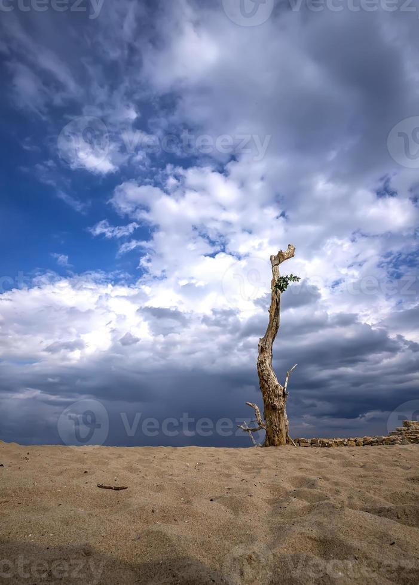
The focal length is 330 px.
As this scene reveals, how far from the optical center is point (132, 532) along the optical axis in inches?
123

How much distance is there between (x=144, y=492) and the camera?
4449 mm

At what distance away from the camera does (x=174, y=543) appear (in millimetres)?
2893

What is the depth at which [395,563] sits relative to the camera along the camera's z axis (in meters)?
2.56

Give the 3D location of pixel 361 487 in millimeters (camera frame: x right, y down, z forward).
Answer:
(2107, 2708, 4637)

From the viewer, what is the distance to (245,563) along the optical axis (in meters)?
2.64

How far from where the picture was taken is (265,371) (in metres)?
11.1

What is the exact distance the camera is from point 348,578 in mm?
2438

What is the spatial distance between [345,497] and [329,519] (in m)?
1.16

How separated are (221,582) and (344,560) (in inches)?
39.1

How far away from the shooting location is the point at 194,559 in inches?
106

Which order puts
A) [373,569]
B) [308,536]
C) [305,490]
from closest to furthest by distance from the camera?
1. [373,569]
2. [308,536]
3. [305,490]

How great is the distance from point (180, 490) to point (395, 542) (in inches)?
108

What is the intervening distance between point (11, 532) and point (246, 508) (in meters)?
2.40

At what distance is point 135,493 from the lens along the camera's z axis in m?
4.38

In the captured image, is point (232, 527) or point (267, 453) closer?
point (232, 527)

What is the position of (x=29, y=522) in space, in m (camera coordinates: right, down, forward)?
(-1.75, 2.24, 3.25)

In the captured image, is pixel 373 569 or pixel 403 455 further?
pixel 403 455

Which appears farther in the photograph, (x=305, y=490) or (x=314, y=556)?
(x=305, y=490)

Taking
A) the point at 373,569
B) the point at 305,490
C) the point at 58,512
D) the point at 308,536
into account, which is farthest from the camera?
the point at 305,490

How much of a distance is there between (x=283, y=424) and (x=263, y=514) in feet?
25.0

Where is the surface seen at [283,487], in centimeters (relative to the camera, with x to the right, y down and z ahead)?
(105, 279, 477)

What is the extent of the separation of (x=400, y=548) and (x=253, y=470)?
3.66 m
